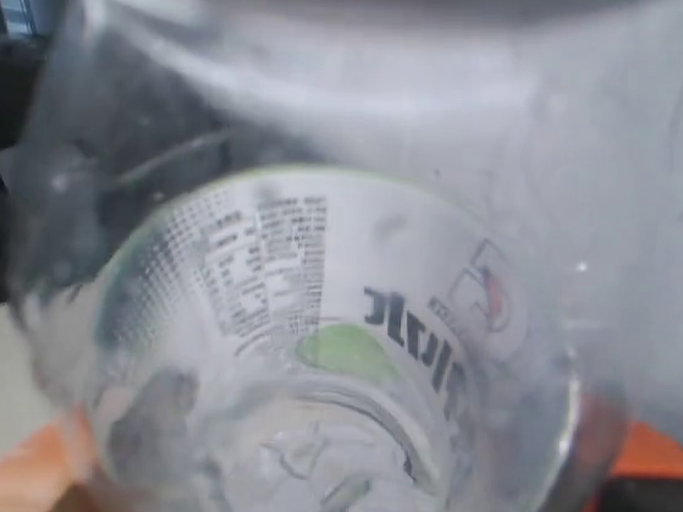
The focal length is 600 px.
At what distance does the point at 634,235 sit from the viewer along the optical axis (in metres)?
0.608

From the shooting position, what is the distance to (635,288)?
0.636 m

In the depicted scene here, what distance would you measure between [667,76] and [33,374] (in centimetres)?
74.4

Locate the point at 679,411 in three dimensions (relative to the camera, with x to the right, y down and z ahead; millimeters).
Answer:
(360, 164, 670)

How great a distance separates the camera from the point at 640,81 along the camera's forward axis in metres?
0.549

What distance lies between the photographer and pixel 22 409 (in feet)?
2.209

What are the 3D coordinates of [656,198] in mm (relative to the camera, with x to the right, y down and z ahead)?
(304, -56, 594)

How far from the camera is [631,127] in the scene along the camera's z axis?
56.3cm

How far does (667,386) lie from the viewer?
0.670 m

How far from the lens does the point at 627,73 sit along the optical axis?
1.805 ft

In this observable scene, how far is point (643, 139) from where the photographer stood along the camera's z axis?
56.8cm

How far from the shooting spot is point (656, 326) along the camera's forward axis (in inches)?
25.64

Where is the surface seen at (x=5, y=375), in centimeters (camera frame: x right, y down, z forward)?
(-40.0, 14.2, 72.2)

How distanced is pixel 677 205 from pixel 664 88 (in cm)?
11.6
